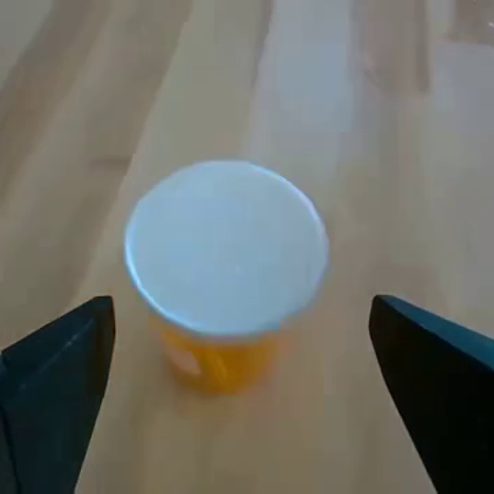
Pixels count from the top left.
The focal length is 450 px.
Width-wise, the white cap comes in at 45 mm.
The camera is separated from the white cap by 103 mm.
